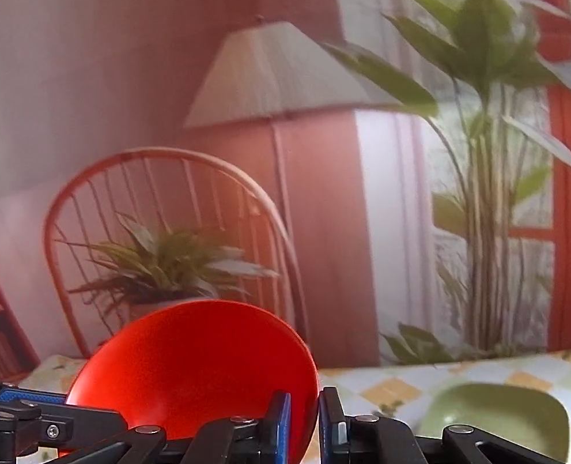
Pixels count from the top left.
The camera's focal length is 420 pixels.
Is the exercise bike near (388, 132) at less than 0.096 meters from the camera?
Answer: I don't see any exercise bike in this image.
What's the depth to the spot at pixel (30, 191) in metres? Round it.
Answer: 0.61 meters, roughly.
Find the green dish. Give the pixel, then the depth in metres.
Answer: (497, 420), 0.38 meters
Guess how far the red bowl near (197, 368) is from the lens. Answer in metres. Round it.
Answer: Maybe 0.20 meters.
